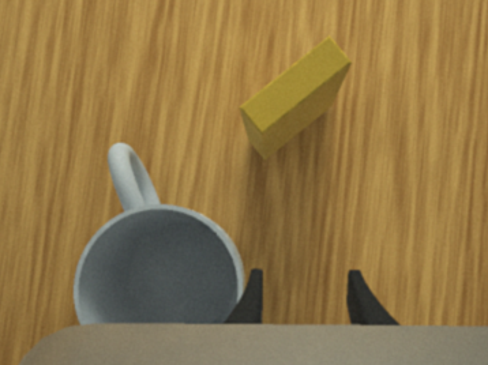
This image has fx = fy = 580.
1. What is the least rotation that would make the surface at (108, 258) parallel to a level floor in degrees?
86
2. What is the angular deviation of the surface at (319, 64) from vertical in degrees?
90
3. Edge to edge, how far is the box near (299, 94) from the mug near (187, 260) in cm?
4.1
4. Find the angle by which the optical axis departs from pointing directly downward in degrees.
6
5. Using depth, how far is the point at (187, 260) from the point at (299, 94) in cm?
12.3
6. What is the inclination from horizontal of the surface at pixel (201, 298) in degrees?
0
